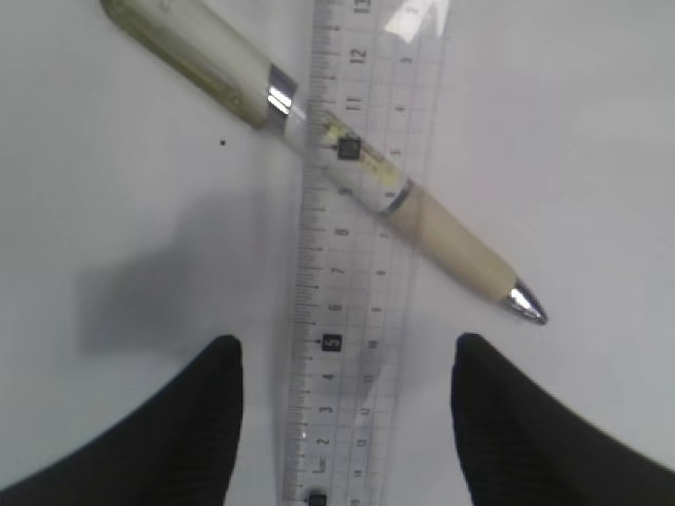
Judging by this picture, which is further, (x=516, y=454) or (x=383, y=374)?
(x=383, y=374)

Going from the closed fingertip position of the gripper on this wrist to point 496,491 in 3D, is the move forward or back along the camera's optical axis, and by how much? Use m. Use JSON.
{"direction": "back", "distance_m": 0.027}

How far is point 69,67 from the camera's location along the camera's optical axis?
11.7 cm

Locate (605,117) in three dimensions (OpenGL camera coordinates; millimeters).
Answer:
(70, 31, -136)

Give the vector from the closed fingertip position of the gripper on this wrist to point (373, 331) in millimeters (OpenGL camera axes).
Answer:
(7, 6, -19)

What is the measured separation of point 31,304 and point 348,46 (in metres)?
0.098

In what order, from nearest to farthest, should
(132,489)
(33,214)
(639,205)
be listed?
(132,489) < (33,214) < (639,205)

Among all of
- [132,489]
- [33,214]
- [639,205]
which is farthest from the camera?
[639,205]

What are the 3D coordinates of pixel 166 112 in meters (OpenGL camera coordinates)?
(-0.040, 0.029, -0.122)

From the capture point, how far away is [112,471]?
69 millimetres

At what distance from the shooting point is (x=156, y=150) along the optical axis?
0.123m

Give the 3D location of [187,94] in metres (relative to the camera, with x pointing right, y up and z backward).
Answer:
(-0.035, 0.033, -0.121)

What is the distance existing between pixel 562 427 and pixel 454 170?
71mm

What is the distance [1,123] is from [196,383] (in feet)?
0.249

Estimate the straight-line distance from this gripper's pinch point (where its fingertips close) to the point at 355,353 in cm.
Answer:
2.0

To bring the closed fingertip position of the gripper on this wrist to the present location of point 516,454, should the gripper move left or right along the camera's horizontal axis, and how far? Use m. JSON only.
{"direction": "right", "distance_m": 0.026}

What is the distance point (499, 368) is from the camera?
0.327 ft

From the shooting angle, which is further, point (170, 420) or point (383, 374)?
point (383, 374)

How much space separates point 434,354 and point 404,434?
2.5cm

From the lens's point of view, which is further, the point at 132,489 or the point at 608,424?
the point at 608,424

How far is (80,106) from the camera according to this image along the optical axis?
0.119 m

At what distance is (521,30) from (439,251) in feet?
0.191

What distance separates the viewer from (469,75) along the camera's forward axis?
129 millimetres

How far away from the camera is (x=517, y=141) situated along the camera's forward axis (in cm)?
13.4

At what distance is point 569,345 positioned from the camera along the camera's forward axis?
149mm

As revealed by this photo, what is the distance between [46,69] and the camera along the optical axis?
4.59 inches
